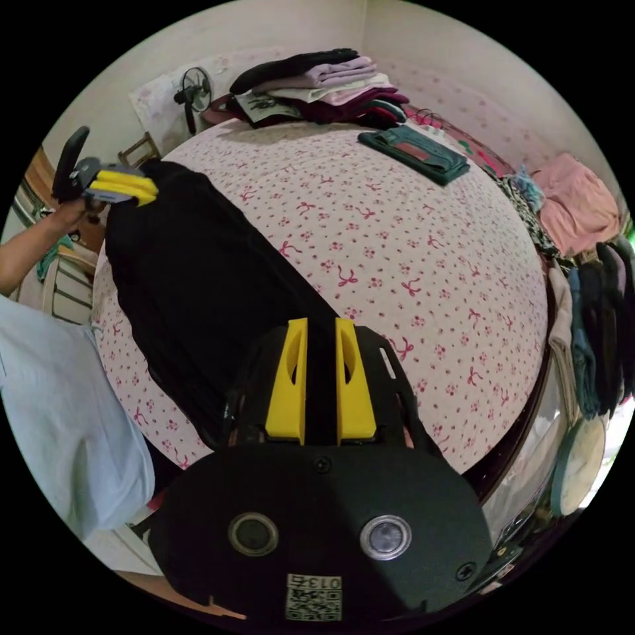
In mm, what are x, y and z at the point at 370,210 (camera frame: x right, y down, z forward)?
(84, -183, 267)

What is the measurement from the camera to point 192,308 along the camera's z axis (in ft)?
0.673

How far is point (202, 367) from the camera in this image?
18.7 centimetres

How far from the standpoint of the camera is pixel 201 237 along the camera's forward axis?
0.234m

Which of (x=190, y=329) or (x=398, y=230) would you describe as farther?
(x=398, y=230)

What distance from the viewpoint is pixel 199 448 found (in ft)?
0.542

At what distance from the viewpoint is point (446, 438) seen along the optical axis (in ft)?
0.577

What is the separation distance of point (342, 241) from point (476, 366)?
0.871 ft

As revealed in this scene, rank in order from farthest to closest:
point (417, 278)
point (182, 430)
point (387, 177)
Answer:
point (387, 177)
point (417, 278)
point (182, 430)

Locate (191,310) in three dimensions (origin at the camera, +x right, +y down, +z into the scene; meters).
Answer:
(-0.164, -0.013, 0.204)

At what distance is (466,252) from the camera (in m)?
0.256

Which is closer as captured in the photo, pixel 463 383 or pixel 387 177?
pixel 463 383

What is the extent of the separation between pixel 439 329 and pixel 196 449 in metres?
0.348

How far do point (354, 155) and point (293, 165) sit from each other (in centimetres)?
15.2

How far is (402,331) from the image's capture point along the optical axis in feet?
0.698

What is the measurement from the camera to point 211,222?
0.790ft

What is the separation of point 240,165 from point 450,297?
1.606 feet

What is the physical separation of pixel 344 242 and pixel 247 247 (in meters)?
0.136

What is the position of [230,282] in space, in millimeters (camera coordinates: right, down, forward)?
(-113, -49, 216)

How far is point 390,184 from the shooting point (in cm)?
29.4

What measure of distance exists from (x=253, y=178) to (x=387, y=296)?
337mm

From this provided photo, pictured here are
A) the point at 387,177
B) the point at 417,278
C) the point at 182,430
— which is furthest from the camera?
the point at 387,177
